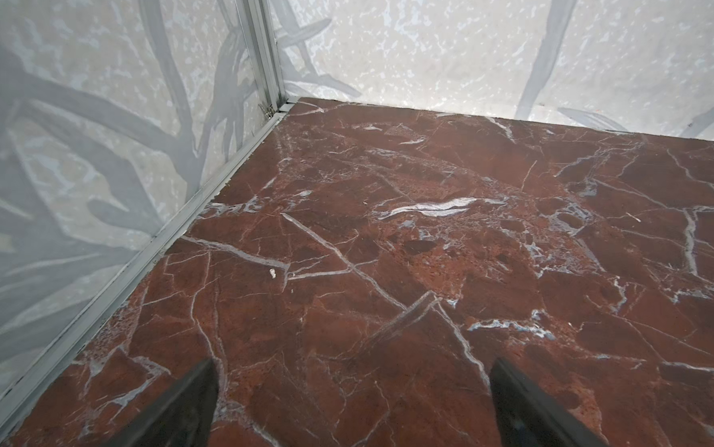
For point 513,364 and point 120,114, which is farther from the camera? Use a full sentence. Out of point 513,364 and point 120,114, the one further from the camera is point 120,114.
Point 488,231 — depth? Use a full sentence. The scene depth at point 488,231 is 23.9 cm.
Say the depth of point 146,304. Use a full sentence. Relative to the camera, point 146,304 sits at a depth of 20.0 cm.
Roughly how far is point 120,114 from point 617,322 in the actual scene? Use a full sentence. Taking depth into account, point 120,114 and point 617,322 are 43.8 cm apart.
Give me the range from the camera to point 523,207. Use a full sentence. Looking through the camera, point 523,207 is about 25.8 cm away.
